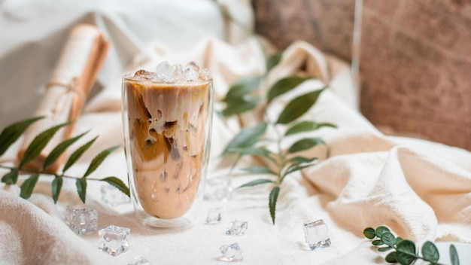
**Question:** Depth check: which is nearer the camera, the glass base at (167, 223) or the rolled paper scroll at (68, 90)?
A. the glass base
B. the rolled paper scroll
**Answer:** A

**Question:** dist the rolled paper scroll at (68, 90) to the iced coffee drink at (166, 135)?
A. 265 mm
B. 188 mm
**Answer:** A

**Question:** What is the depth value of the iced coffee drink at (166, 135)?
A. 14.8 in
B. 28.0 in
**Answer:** B

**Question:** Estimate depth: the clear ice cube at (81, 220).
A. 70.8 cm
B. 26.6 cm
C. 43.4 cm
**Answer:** A

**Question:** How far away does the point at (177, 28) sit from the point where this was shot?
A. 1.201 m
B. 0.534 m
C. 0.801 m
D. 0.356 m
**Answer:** A

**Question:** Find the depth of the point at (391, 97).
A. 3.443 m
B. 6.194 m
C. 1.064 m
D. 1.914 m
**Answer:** C

